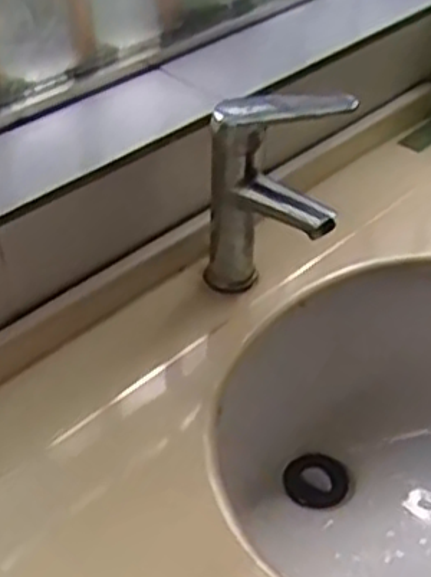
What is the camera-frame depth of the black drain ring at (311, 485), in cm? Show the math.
Opposite edges: (282, 481), (349, 481)
True span across the line of sight ≈ 6.5 cm
Span in the image = 349 - 282 = 67 px
Focal length ≈ 900 px
Depth = focal length · true span / span in the image = 900 · 6.5 / 67 = 87.3 cm
